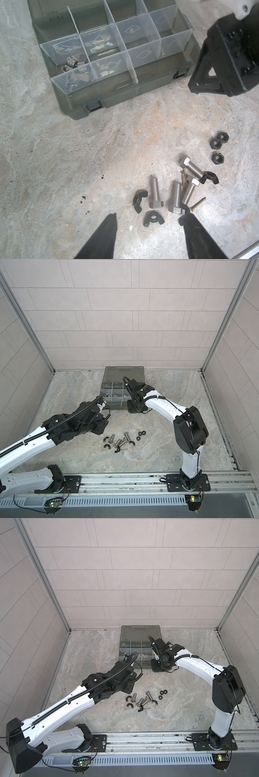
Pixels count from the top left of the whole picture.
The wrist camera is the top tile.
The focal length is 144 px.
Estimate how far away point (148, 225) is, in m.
0.27
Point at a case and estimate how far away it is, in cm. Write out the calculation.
Pixel: (121, 93)
Endpoints: (44, 62), (183, 15)
Size in the image = √((183 − 44)² + (62 − 15)²) = 147 px
True size ≈ 30.2 cm
Distance from the camera = focal length × true size ÷ size in the image = 144 × 30.2 ÷ 147 = 29.6 cm
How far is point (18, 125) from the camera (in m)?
0.29
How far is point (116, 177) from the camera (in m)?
0.28
